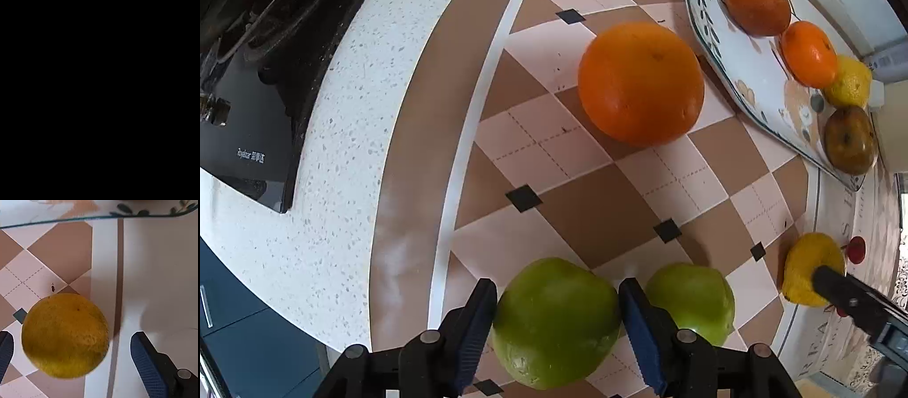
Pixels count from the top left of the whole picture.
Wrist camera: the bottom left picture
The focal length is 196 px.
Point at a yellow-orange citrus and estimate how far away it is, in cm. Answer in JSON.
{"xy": [65, 334], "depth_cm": 10.0}
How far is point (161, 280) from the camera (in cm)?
13.3
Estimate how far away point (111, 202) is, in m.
0.129
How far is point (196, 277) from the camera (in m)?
0.124
